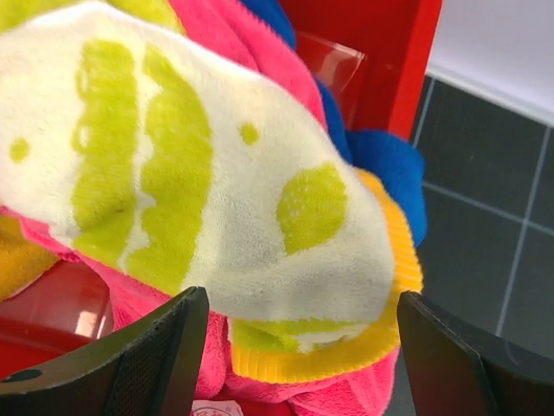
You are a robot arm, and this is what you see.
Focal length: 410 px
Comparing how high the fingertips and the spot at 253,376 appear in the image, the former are higher.
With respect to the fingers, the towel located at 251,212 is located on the left.
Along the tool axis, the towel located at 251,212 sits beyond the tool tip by 3.1 cm.
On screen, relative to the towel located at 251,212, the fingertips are lower.
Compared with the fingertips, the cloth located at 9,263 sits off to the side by 17.0 cm left.
